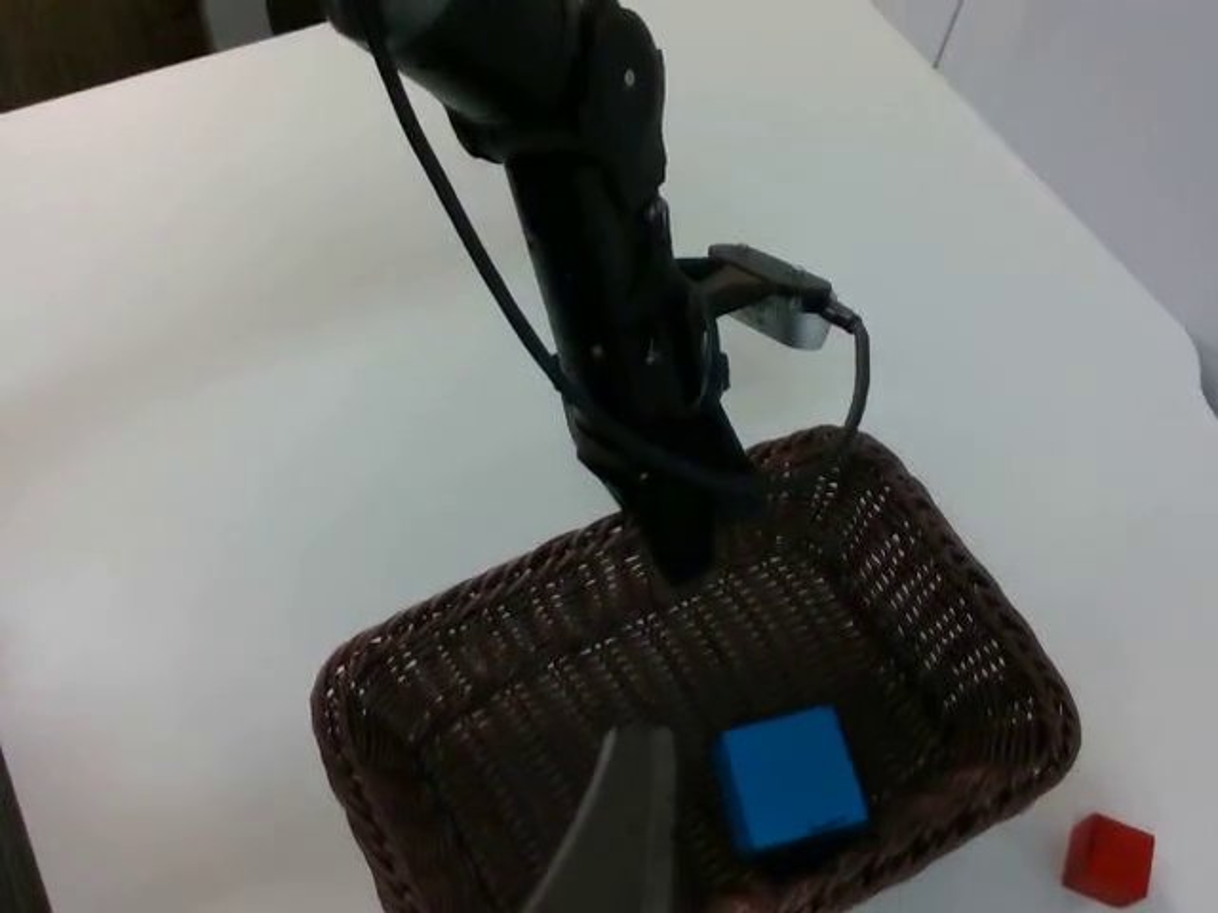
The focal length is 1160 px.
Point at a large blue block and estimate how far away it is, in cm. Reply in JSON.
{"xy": [792, 780], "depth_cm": 48.7}
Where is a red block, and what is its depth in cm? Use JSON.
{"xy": [1106, 856], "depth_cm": 52.1}
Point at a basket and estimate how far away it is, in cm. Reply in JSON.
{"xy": [364, 672], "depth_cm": 49.8}
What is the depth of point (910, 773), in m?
0.55
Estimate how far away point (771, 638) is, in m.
0.58
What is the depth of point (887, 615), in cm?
57.8
